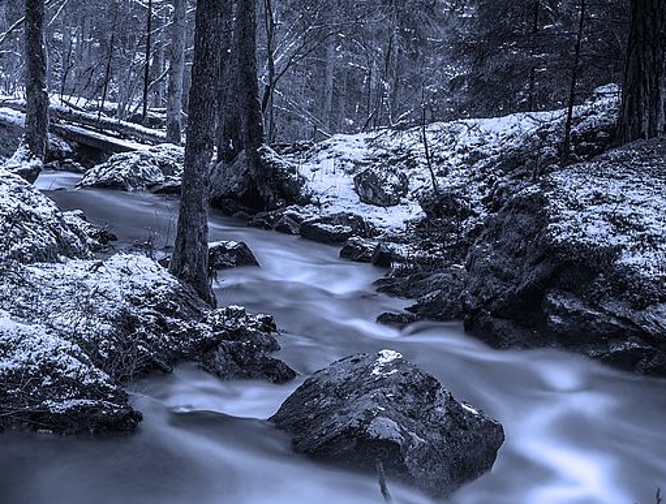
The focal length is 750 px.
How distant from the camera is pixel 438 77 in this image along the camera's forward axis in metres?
32.4

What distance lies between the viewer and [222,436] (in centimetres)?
510

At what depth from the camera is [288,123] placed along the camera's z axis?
107 feet

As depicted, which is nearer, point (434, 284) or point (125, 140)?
point (434, 284)

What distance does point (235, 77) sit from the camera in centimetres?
1378

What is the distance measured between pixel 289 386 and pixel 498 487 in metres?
1.96

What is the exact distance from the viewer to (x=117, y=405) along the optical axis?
15.8ft

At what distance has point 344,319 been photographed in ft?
27.7

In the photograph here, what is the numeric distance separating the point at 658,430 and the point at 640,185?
2.91m

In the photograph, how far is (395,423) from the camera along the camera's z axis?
449cm

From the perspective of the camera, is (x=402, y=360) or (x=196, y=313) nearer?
(x=402, y=360)

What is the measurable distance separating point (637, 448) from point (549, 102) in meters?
11.7

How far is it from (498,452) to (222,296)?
171 inches

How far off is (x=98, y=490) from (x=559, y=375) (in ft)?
13.7

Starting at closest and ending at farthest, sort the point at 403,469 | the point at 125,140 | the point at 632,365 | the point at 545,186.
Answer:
the point at 403,469, the point at 632,365, the point at 545,186, the point at 125,140

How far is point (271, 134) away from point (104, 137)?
4.00m

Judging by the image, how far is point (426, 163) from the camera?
13.5 m

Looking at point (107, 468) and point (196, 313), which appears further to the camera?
point (196, 313)

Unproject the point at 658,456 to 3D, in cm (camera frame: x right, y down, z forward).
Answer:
(243, 153, 537)

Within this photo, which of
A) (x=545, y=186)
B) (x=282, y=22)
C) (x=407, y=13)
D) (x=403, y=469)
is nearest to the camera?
(x=403, y=469)

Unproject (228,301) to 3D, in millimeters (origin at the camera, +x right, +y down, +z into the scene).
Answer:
(-1184, 569, 8567)

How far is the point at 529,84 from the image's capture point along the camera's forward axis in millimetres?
15297

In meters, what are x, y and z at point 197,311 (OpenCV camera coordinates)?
(-1.19, 0.53, 6.64)
